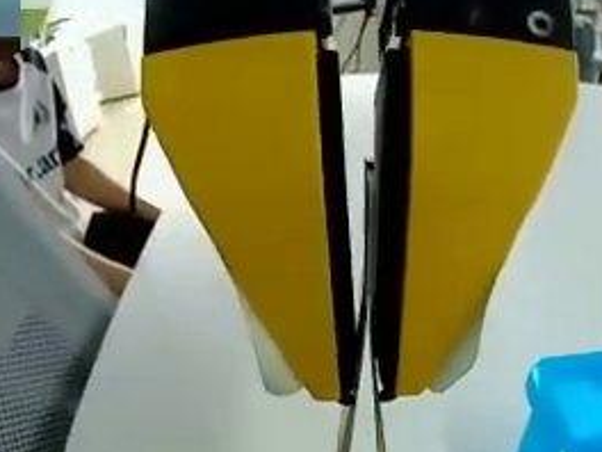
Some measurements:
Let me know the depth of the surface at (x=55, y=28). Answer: 133.3 inches.
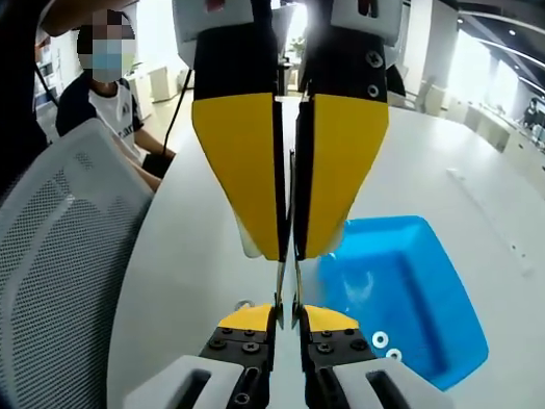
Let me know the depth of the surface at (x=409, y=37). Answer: 95.2 inches.
